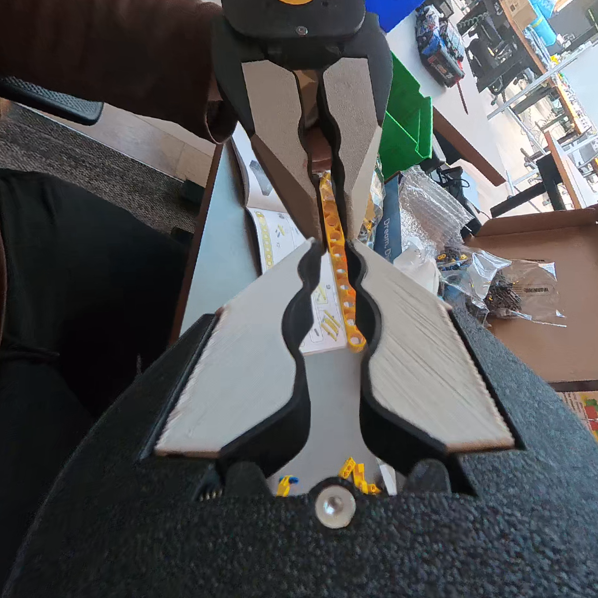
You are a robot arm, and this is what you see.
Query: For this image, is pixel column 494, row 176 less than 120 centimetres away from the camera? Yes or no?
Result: yes
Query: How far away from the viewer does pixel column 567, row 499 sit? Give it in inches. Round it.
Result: about 2 inches
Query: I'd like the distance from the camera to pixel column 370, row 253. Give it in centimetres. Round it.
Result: about 12 centimetres
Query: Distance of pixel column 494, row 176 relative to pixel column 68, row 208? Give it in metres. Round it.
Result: about 0.95 metres
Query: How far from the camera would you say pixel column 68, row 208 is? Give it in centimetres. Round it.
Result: about 42 centimetres
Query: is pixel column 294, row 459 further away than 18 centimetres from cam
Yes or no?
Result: yes
